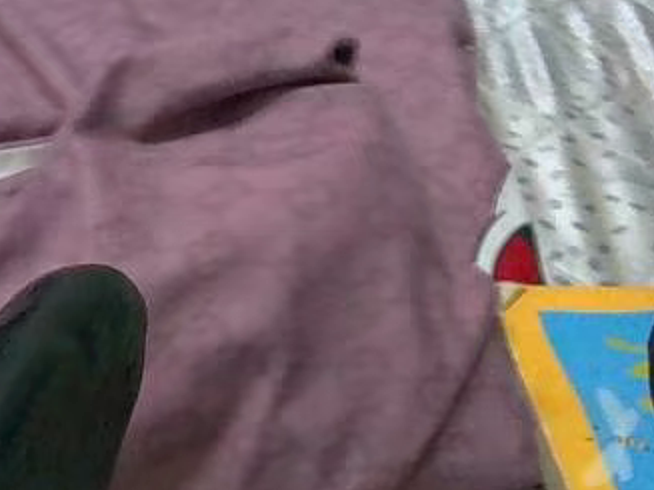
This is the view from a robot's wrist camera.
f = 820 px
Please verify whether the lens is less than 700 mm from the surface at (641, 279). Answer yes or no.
Yes.
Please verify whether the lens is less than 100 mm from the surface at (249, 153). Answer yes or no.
No.
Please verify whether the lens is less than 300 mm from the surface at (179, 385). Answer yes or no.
Yes.
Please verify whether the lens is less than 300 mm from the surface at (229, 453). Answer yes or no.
Yes.
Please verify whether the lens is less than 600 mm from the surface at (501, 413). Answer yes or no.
Yes.
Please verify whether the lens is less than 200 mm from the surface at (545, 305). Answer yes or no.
No.
